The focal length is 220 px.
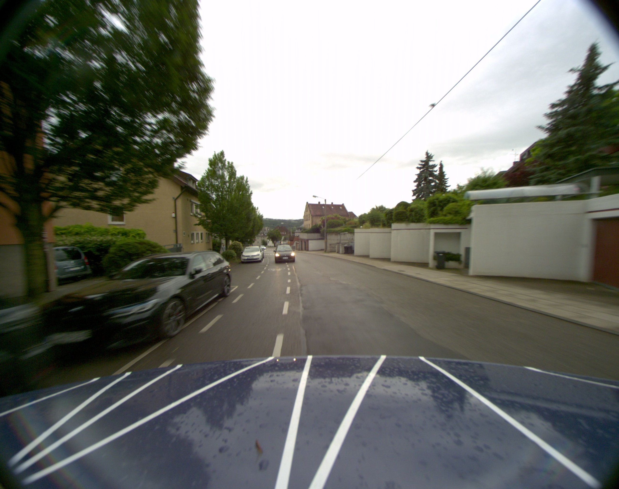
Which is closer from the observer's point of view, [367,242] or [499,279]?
[499,279]

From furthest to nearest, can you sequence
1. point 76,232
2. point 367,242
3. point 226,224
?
point 367,242, point 226,224, point 76,232

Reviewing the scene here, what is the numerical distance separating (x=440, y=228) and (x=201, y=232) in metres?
22.1

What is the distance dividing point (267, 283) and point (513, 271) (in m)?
9.63

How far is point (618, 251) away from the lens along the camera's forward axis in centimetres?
626

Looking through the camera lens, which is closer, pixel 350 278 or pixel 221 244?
pixel 350 278

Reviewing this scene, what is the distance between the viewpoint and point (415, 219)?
15027 millimetres

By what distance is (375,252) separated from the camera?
19359mm

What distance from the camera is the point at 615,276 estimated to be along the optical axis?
6.35 metres

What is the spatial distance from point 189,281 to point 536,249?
36.8 ft

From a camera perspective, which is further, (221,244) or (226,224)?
(221,244)

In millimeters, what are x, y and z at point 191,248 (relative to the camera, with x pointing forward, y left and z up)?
(20365, 11126, -119)

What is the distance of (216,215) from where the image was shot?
1743 centimetres

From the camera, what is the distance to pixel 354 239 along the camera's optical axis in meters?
26.6

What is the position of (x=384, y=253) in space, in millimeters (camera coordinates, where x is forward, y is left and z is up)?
(18993, -6435, -558)

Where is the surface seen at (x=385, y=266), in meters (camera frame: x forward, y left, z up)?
(12.56, -4.30, -1.15)

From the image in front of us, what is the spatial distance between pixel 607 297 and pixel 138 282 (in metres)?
12.4

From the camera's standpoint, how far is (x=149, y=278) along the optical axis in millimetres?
5593

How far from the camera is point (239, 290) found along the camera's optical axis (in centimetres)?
832

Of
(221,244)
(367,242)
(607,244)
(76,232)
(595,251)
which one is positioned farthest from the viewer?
(221,244)

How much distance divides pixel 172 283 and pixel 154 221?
1648 centimetres

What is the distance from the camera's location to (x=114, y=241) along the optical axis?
38.9 feet

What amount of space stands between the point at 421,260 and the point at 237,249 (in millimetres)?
16839
